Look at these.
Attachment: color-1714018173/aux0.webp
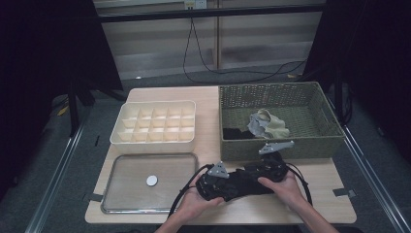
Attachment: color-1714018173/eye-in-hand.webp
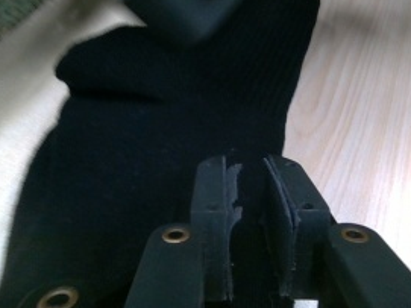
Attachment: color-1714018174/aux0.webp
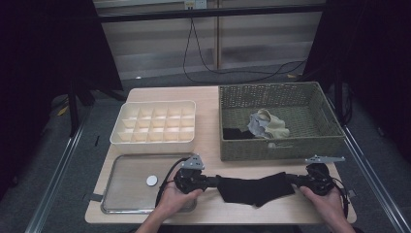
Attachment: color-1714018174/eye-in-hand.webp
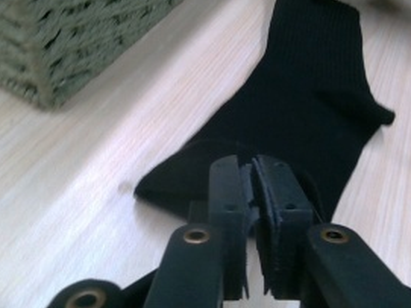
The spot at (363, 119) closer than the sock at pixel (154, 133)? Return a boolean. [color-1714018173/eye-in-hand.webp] false
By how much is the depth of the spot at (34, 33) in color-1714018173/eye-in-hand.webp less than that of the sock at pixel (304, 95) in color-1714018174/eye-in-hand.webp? 6.1cm
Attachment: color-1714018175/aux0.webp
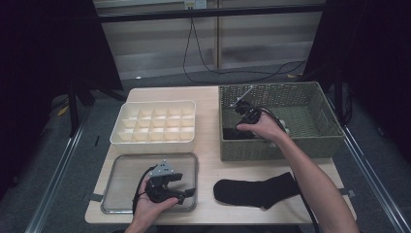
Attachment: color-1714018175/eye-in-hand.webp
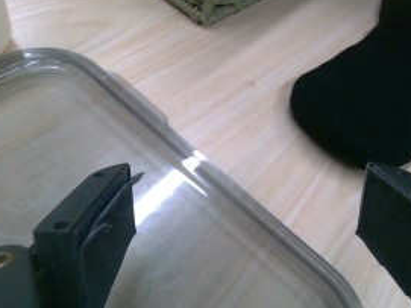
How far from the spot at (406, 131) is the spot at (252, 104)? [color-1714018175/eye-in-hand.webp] 9.8cm
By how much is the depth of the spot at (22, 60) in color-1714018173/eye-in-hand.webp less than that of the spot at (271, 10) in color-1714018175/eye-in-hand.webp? 11.3cm
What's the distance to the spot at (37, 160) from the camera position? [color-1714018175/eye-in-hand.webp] 14.1cm
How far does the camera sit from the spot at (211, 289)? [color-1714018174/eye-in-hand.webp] 5.5cm
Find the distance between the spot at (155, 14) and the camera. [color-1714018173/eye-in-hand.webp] 8.4cm
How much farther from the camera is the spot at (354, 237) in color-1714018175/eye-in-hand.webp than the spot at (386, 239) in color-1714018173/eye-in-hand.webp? 2.6cm
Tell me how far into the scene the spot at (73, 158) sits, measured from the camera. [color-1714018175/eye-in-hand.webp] 14.5cm
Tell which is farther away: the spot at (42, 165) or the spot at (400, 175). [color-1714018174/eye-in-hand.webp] the spot at (400, 175)
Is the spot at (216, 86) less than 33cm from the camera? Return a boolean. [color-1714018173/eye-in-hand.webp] true
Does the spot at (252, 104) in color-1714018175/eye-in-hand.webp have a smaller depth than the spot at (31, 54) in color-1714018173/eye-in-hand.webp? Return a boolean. false
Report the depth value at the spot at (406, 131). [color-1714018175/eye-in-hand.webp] 19.8cm
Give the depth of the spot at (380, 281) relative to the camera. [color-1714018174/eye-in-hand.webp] 5.6cm
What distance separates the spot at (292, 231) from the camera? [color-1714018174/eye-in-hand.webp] 7.5cm
